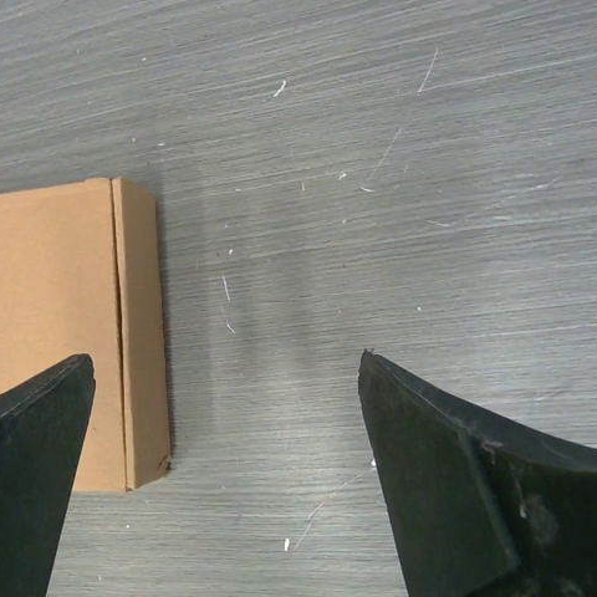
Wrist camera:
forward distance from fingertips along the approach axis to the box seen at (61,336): 0.086 metres
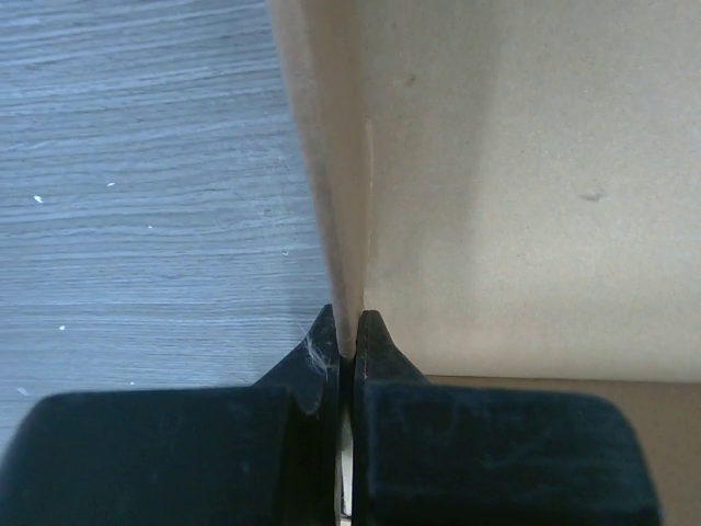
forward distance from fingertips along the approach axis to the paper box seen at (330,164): 0.037 metres
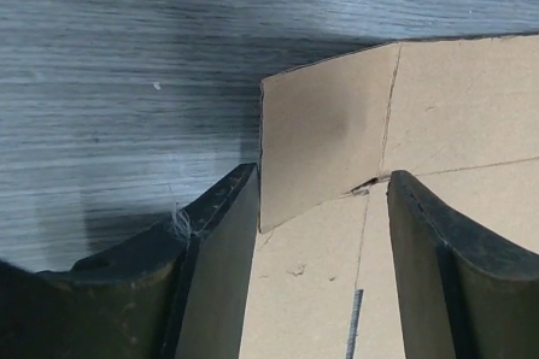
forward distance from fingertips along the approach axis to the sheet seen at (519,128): 0.046 metres
